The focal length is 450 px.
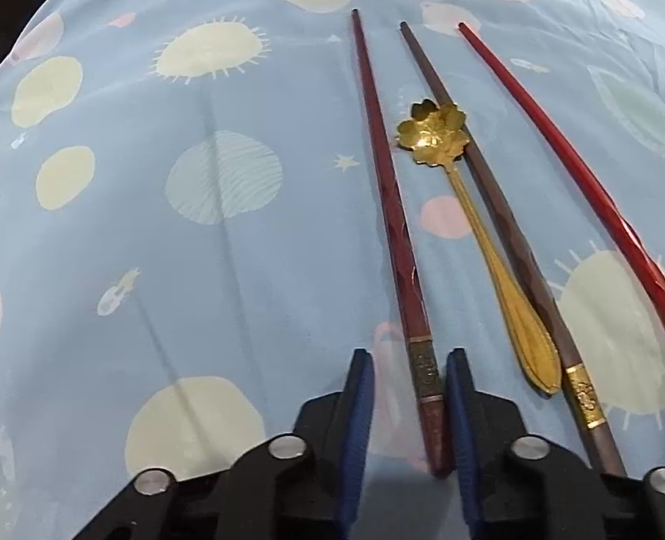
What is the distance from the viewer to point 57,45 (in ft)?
0.799

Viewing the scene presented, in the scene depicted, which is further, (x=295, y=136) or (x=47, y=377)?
(x=295, y=136)

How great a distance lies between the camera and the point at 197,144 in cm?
18.3

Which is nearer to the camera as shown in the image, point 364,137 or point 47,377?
point 47,377

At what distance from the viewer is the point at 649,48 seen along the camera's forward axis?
0.702 ft

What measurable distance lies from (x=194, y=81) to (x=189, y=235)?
3.82 inches

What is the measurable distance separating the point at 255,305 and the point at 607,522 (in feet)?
0.376

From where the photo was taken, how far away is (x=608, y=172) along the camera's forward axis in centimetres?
16.2

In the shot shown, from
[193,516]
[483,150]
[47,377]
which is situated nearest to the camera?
[193,516]

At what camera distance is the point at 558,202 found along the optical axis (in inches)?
6.12

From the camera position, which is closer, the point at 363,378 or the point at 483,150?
the point at 363,378

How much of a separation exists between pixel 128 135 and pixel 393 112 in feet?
0.402

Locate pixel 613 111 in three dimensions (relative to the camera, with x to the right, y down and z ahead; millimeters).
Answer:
(137, -78, 182)

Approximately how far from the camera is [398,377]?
0.128 m

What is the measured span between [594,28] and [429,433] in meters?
0.267

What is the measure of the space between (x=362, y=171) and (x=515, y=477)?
0.126 m

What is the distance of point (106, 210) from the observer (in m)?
0.167

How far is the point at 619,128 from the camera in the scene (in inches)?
6.92

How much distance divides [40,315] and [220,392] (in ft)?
0.263

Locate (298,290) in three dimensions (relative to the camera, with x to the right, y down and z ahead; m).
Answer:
(-0.011, 0.006, 0.145)

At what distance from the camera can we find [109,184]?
17.4 centimetres

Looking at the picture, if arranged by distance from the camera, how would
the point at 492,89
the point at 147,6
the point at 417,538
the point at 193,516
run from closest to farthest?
1. the point at 193,516
2. the point at 417,538
3. the point at 492,89
4. the point at 147,6

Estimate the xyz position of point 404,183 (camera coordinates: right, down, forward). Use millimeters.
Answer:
(27, -32, 165)
